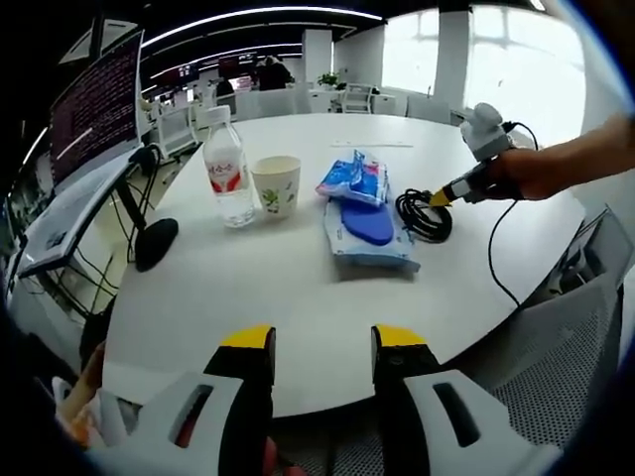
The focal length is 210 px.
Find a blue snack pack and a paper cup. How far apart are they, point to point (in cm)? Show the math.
Blue snack pack: at (353, 178), depth ~ 31.8 cm
Paper cup: at (276, 184), depth ~ 26.6 cm
Difference in the image plane ~ 11.2 cm
Depth difference = 31.8 - 26.6 = 5.2 cm
Total distance = sqrt(difference in the image plane**2 + depth difference**2) = sqrt(11.2**2 + 5.2**2) = 12.3 cm
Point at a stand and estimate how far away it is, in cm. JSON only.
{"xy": [156, 244], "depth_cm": 24.1}
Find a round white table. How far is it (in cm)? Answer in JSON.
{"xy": [298, 288], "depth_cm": 22.5}
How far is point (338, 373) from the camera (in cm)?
15.7
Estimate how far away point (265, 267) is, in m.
0.25
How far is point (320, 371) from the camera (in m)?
0.16
